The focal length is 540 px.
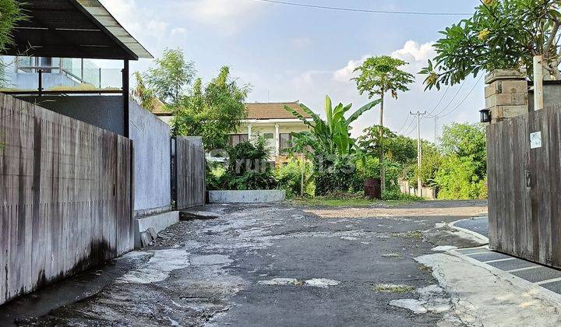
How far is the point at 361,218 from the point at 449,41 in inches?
223

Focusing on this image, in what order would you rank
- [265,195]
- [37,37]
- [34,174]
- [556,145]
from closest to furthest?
[34,174] → [556,145] → [37,37] → [265,195]

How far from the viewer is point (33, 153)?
16.7 feet

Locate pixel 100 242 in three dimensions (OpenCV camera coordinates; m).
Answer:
(-2.40, 1.05, 7.12)

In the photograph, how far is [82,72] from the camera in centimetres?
1073

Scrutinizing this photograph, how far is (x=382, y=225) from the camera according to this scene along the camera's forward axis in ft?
39.6

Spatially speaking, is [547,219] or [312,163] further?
[312,163]

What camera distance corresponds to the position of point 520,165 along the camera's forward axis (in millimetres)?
7156

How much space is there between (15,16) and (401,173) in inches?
1701

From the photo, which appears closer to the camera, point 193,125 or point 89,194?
point 89,194

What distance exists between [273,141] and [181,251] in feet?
87.7

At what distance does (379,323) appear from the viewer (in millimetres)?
4641

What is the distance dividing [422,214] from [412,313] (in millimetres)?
9837

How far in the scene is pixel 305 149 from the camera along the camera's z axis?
24062mm

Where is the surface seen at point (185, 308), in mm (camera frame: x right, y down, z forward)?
(-916, 1407, 5188)

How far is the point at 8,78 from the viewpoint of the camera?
481cm

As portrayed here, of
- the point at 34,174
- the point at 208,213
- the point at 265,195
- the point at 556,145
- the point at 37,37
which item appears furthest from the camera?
the point at 265,195

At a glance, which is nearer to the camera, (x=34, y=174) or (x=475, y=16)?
(x=34, y=174)

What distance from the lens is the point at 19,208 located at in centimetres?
476

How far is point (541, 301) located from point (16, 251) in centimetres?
470

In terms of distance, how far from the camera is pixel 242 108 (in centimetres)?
2328

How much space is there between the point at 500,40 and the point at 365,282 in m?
5.21

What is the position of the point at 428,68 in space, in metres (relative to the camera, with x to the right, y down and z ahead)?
(2.69, -1.72, 9.73)
